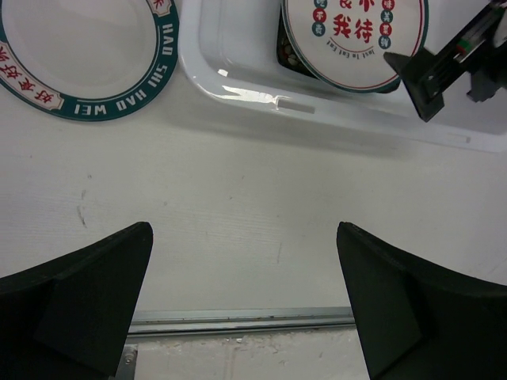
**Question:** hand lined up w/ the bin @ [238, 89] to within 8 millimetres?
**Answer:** Nope

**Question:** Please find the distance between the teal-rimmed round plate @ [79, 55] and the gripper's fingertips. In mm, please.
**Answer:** 307

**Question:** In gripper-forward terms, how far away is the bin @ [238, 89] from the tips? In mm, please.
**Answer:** 146

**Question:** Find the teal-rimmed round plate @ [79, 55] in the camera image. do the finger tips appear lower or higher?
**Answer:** Lower

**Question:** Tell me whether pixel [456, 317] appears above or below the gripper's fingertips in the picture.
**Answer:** Below

